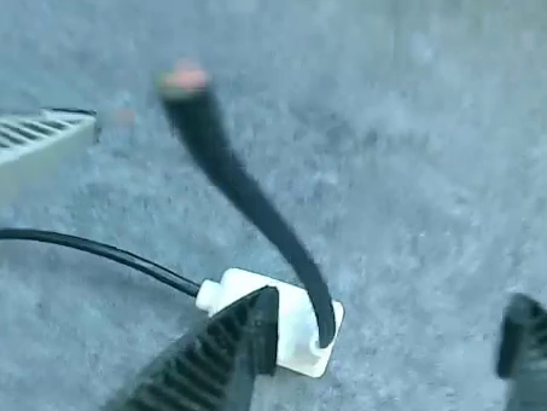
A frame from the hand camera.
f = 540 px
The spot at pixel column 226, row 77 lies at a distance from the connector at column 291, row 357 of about 12.2 cm.
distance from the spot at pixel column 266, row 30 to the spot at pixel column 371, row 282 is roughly 11.8 cm
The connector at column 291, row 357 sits 21.7 cm from the camera.
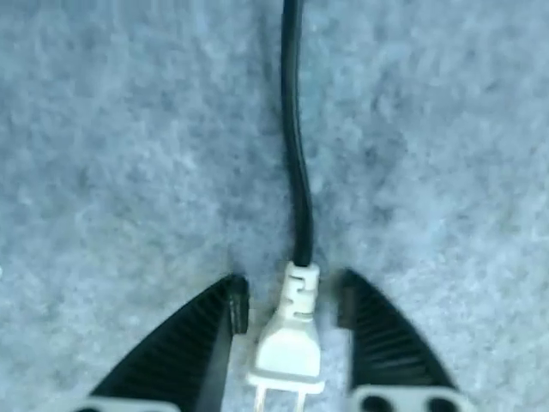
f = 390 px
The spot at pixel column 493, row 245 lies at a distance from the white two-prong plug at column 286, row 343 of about 6.9 cm.
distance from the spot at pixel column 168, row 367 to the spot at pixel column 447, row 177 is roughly 8.5 cm
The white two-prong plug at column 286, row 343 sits 10.8 cm from the camera.
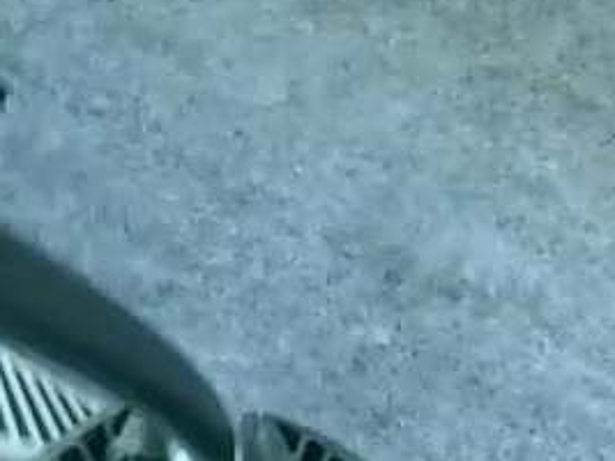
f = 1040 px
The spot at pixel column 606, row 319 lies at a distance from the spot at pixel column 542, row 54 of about 8.4 cm.
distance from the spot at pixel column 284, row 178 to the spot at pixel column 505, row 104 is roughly 6.8 cm
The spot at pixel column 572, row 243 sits 28.1 cm from the camera.
